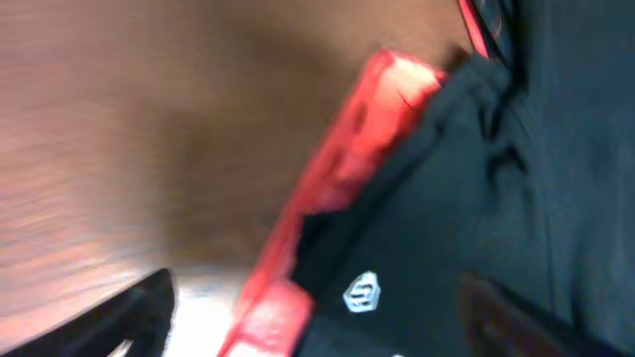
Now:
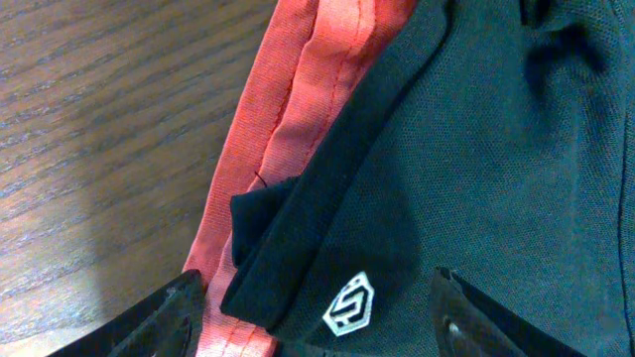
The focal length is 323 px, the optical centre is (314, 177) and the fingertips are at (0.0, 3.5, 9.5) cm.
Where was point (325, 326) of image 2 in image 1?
[344, 303]
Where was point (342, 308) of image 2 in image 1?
[356, 294]
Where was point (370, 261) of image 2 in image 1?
[378, 266]
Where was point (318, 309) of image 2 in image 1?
[340, 290]
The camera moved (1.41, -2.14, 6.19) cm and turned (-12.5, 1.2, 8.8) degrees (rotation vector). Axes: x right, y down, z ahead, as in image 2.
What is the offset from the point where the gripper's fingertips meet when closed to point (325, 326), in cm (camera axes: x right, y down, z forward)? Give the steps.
Match in image 1: (344, 303)
Lens distortion: small
With the camera's turn undone = (344, 303) rotated by (12.5, -1.2, -8.8) degrees = (348, 222)
Parallax in y = 222 − 326 = -104 px
Pixels from centre = 222 − 177 = 45 px
Depth = (focal length × move down − pixels from centre × move ahead) / parallax = (323 × (-2.14) − 45 × 6.19) / (-104) = (-691.22 − 278.55) / (-104) = -969.77 / (-104) = 9.3 cm
Right of the camera = (x − centre x) × depth / focal length = (325 − 314) × 9.3 / 323 = 0.3 cm
Down from the camera = (y − centre y) × depth / focal length = (326 − 177) × 9.3 / 323 = 4.3 cm
Offset = (right, down, depth) − fingertips = (0.3, 4.3, 9.3) − (0.0, 3.5, 9.5) = (0.3, 0.8, -0.2) cm
Between the fingers? yes
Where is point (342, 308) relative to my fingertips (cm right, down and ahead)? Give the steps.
Match in image 1: (356, 294)
Lens distortion: small
With the camera's turn undone = (356, 294) rotated by (12.5, -1.2, -8.8) degrees = (358, 212)
Parallax in y = 212 − 308 = -96 px
Pixels from centre = 212 − 177 = 35 px
Depth = (focal length × move down − pixels from centre × move ahead) / parallax = (323 × (-2.14) − 35 × 6.19) / (-96) = (-691.22 − 216.65) / (-96) = -907.87 / (-96) = 9.5 cm
Right of the camera = (x − centre x) × depth / focal length = (342 − 314) × 9.5 / 323 = 0.8 cm
Down from the camera = (y − centre y) × depth / focal length = (308 − 177) × 9.5 / 323 = 3.9 cm
Offset = (right, down, depth) − fingertips = (0.8, 3.9, 9.5) − (0.0, 3.5, 9.5) = (0.8, 0.4, 0.0) cm
Between the fingers? yes
